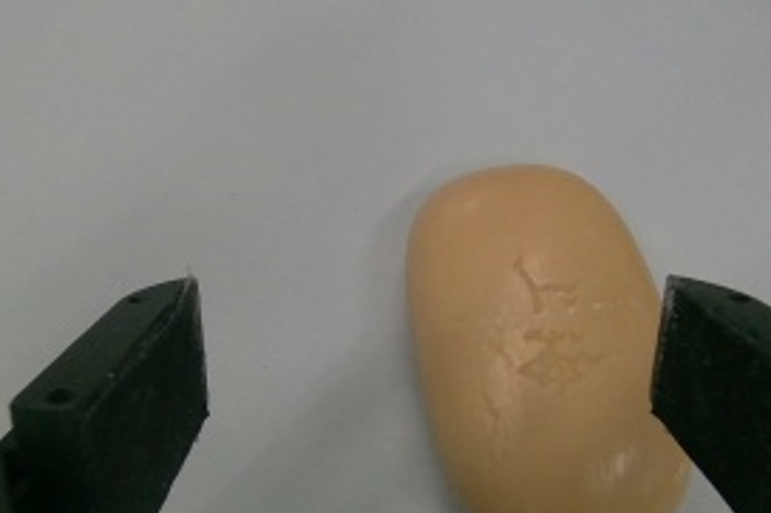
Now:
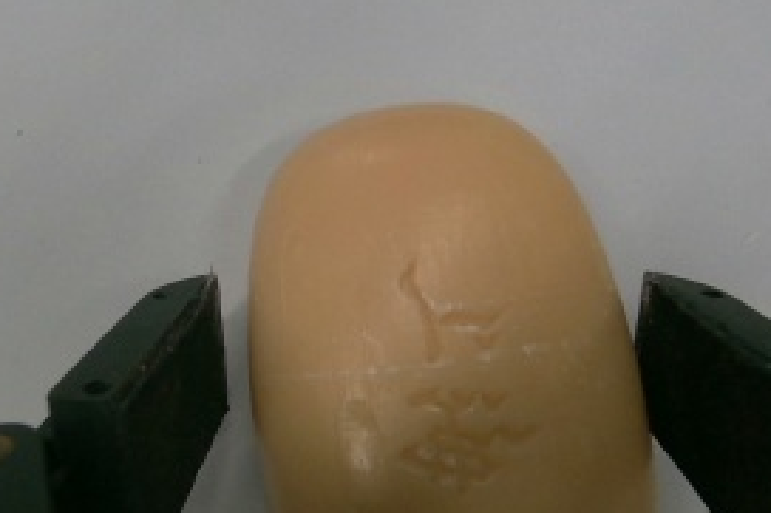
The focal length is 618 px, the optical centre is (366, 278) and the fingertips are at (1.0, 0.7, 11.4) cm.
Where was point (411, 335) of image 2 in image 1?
[522, 298]
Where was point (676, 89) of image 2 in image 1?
[686, 157]
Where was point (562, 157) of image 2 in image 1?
[607, 202]
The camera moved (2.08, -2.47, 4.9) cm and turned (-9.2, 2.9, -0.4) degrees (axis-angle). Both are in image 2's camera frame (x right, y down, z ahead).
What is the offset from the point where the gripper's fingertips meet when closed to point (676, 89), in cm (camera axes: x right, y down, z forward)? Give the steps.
Match in image 1: (686, 157)
Lens distortion: small
With the camera's turn undone = (686, 157) rotated by (9.2, -2.9, 0.4) degrees = (662, 56)
Shift in y = 56 − 89 = -33 px
Pixels from centre = 56 − 278 = -222 px
Depth = (focal length × move down − pixels from centre × move ahead) ÷ shift = (618 × (-2.47) − (-222) × 4.9) ÷ (-33) = (-1526.46 − (-1087.8)) ÷ (-33) = -438.66 ÷ (-33) = 13.3 cm
Right of the camera = (x − centre x) × depth ÷ focal length = (676 − 366) × 13.3 ÷ 618 = 6.7 cm
Down from the camera = (y − centre y) × depth ÷ focal length = (89 − 278) × 13.3 ÷ 618 = -4.1 cm
Offset = (right, down, depth) − fingertips = (6.7, -4.1, 13.3) − (1.0, 0.7, 11.4) = (5.7, -4.8, 1.9) cm
Would the fingertips close on that exact spot? no
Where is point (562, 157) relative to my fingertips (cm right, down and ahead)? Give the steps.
Match in image 1: (607, 202)
Lens distortion: small
With the camera's turn undone = (607, 202) rotated by (9.2, -2.9, 0.4) degrees = (580, 102)
Shift in y = 102 − 157 = -55 px
Pixels from centre = 102 − 278 = -176 px
Depth = (focal length × move down − pixels from centre × move ahead) ÷ shift = (618 × (-2.47) − (-176) × 4.9) ÷ (-55) = (-1526.46 − (-862.4)) ÷ (-55) = -664.06 ÷ (-55) = 12.1 cm
Right of the camera = (x − centre x) × depth ÷ focal length = (562 − 366) × 12.1 ÷ 618 = 3.8 cm
Down from the camera = (y − centre y) × depth ÷ focal length = (157 − 278) × 12.1 ÷ 618 = -2.4 cm
Offset = (right, down, depth) − fingertips = (3.8, -2.4, 12.1) − (1.0, 0.7, 11.4) = (2.8, -3.1, 0.7) cm
Would the fingertips close on that exact spot? no
